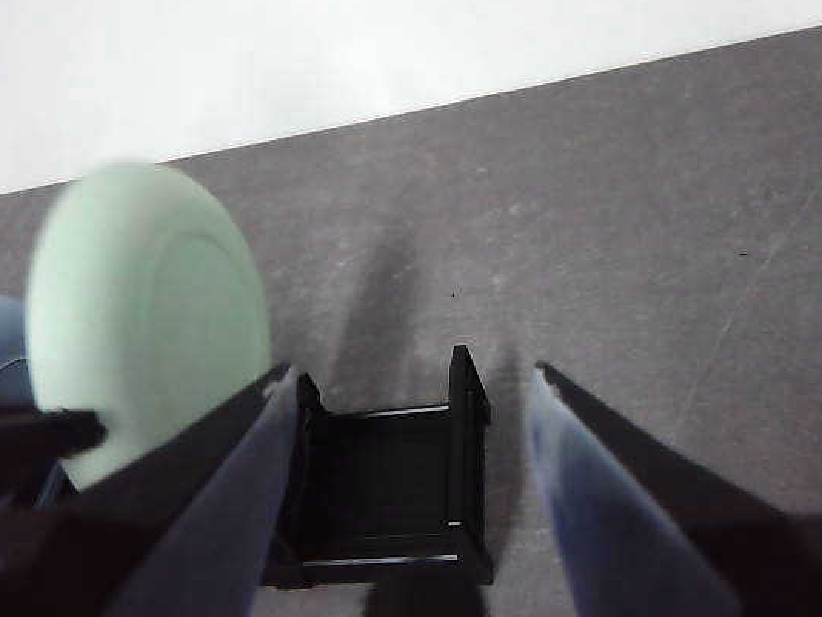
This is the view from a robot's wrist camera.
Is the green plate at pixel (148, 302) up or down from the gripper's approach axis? Move the gripper down.
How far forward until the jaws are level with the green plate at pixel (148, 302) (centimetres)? That'd be 17.4 centimetres.
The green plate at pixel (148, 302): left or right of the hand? The green plate at pixel (148, 302)? left.
